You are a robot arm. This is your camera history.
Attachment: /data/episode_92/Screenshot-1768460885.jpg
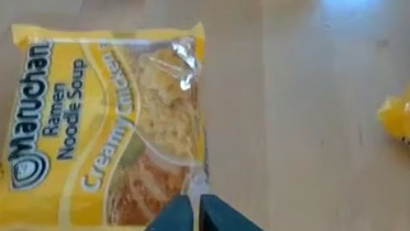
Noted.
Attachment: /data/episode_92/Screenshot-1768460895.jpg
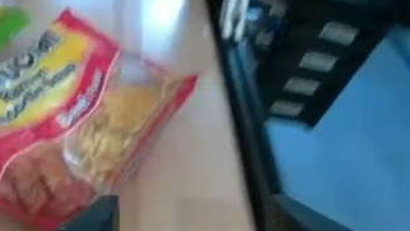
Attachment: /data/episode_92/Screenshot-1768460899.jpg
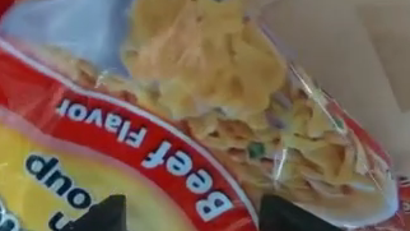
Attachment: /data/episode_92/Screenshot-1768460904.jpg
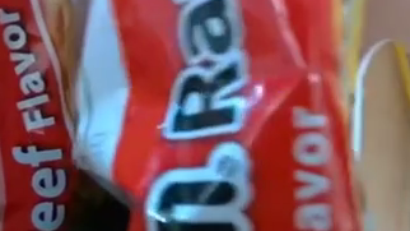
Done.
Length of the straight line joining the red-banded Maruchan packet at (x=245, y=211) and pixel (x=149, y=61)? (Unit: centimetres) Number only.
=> 2.6
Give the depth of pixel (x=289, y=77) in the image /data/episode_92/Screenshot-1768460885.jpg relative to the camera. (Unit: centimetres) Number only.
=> 30.0
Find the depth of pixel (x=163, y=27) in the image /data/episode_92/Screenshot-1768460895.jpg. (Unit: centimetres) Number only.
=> 38.6
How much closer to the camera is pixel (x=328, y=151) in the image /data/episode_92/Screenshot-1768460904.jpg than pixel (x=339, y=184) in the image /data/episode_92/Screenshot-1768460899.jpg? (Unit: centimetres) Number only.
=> 6.0
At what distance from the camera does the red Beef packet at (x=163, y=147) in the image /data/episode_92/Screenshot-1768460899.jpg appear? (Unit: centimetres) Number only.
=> 10.7
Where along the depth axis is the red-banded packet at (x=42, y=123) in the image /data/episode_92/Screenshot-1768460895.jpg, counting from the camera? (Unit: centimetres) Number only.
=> 22.1
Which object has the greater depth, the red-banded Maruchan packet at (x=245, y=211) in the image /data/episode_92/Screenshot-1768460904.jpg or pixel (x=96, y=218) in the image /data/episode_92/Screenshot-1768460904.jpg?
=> pixel (x=96, y=218) in the image /data/episode_92/Screenshot-1768460904.jpg
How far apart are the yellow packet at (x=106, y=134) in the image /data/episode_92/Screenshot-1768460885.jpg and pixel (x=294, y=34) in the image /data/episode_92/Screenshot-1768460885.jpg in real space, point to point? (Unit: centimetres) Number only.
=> 18.5
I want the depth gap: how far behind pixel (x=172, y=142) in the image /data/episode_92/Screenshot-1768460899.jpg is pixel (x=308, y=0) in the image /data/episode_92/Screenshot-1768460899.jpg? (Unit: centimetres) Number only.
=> 2.0
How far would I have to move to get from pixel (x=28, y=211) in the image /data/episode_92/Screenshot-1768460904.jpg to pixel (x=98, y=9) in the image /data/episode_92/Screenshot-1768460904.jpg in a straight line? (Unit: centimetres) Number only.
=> 4.4
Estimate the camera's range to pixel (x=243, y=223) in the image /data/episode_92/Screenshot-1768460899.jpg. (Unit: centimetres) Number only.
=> 11.0
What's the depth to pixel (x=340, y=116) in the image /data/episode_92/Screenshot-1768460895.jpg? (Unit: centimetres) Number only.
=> 189.7
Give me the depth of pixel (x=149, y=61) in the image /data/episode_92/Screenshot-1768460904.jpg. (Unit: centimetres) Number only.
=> 6.2
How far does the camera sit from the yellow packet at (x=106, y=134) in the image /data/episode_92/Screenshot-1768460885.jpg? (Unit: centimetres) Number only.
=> 20.6
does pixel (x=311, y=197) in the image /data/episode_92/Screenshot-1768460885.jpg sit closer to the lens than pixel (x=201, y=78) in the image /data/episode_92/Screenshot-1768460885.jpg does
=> Yes.
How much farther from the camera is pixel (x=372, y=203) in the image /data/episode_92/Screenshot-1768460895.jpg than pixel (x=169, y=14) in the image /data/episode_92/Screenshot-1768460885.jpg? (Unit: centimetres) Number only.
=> 123.0
